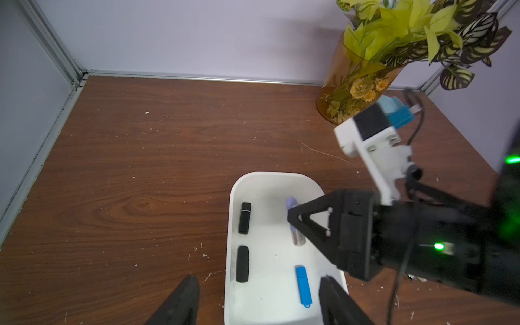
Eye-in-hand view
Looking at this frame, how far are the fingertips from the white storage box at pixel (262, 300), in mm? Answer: Around 230 millimeters, I'd say.
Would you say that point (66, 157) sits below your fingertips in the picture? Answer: No.
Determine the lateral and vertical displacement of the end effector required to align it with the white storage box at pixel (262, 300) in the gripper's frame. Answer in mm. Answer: Move 4 millimeters right and 204 millimeters down.
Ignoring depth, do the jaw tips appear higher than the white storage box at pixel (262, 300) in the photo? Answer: Yes.
